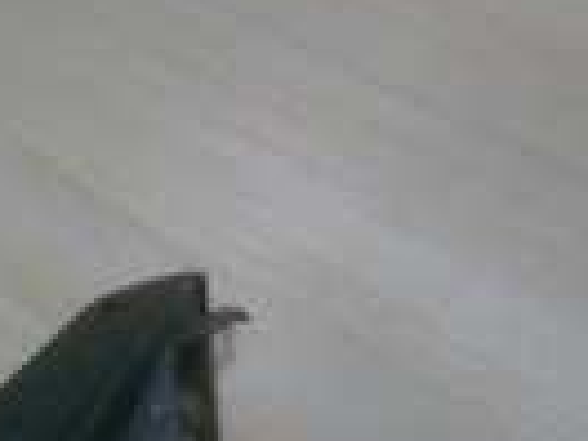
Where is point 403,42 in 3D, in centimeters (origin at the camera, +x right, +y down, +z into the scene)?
(1.9, -3.0, 16.5)

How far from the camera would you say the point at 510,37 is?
0.161m

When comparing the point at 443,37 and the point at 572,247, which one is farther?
the point at 443,37

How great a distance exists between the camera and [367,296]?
0.142 meters

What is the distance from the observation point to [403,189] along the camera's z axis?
15.0 centimetres

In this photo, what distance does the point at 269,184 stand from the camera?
0.156 metres

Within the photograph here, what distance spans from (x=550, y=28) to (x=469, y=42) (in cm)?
1.4

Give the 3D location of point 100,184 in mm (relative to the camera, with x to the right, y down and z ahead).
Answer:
(-30, -6, 163)

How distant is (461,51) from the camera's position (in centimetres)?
16.1

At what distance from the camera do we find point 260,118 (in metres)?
0.163

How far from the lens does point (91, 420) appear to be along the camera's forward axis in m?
0.073

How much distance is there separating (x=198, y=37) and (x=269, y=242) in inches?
1.74

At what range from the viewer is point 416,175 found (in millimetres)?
151

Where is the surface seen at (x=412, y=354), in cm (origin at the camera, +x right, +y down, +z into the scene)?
(1.7, 1.9, 13.6)

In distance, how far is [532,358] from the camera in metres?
0.132

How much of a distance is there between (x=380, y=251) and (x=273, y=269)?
0.053ft

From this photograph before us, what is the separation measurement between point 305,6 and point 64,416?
0.374 feet

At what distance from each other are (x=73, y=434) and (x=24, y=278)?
0.295 ft
